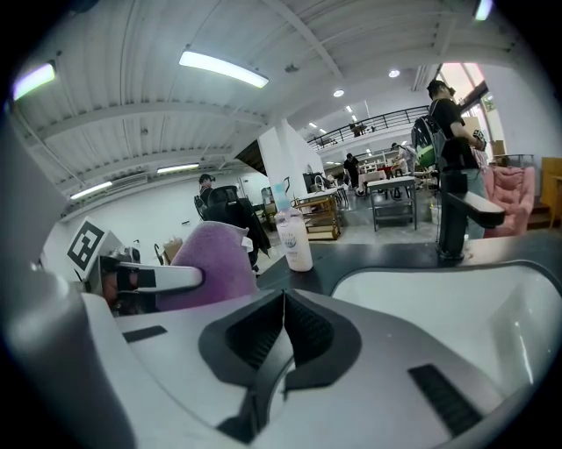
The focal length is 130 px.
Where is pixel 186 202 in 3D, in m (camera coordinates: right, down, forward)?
(-3.474, -0.836, 4.079)

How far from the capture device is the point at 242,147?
3.593 m

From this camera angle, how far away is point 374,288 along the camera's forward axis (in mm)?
193

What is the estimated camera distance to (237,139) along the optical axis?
340.3cm

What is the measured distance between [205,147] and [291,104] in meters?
2.625

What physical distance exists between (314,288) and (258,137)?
4028 mm

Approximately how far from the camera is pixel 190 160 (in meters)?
3.269

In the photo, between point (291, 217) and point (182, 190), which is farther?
point (182, 190)

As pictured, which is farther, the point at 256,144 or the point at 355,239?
the point at 256,144

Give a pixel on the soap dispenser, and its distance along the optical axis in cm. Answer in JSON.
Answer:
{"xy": [297, 237], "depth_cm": 25.6}

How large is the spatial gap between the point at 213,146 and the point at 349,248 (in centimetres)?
452.3

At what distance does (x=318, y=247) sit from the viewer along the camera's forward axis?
0.385 metres

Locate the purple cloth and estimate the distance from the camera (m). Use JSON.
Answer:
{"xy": [212, 259], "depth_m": 0.156}

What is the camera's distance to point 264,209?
3.791m

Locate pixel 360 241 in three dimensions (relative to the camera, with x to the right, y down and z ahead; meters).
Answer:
(1.139, 0.240, 1.808)

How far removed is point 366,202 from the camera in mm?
2707

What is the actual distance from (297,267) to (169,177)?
17.327ft

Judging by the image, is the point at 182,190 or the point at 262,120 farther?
the point at 182,190

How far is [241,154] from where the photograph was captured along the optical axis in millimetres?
4142
